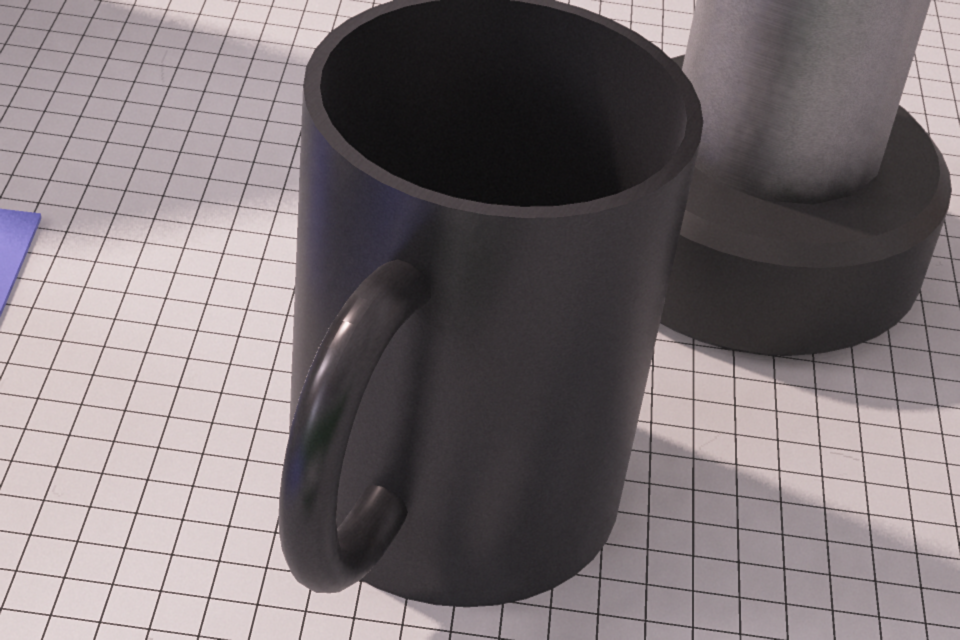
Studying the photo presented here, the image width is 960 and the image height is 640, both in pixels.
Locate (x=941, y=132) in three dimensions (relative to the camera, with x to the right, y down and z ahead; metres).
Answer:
(0.133, -0.054, 0.504)

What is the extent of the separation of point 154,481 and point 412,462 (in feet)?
0.233

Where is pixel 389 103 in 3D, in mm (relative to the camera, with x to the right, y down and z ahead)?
(-18, -43, 348)

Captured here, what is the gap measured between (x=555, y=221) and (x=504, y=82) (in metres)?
0.071

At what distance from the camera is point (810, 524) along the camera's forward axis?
1.249 ft

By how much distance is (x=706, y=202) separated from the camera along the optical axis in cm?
40.7

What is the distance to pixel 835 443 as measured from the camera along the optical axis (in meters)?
0.401

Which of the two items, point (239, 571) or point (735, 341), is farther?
point (735, 341)

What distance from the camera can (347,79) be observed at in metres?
0.333

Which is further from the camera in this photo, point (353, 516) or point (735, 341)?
point (735, 341)

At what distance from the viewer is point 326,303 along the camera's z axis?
0.320 m

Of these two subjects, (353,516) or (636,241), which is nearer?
(636,241)

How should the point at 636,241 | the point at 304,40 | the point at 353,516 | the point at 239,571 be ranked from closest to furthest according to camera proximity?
the point at 636,241
the point at 353,516
the point at 239,571
the point at 304,40

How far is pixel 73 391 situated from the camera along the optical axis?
0.389 meters

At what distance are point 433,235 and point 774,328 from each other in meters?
0.142

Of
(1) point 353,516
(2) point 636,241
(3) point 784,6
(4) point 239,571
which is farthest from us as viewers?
(3) point 784,6

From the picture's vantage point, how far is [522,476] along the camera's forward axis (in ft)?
1.084

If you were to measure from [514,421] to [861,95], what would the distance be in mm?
128

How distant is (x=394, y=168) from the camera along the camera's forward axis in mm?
360

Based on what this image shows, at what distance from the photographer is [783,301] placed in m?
0.405

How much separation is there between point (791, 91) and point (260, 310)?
0.439ft

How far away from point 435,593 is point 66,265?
133 mm

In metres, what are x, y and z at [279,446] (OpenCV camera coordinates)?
(-0.044, 0.028, 0.382)
